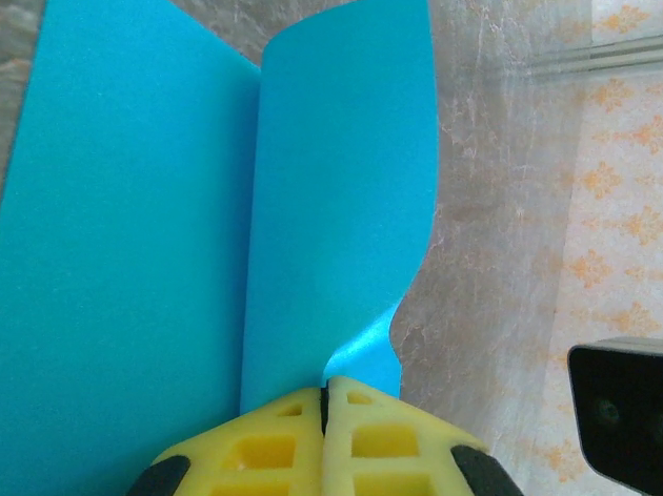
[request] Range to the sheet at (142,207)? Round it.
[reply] 6 cm or so.
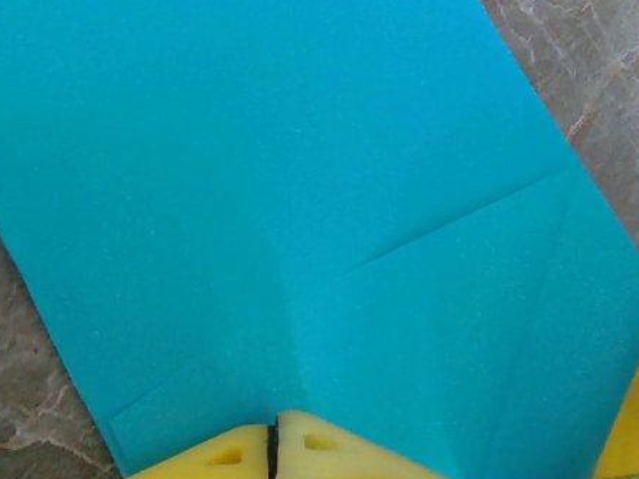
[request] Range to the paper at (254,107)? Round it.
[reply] 10 cm or so.
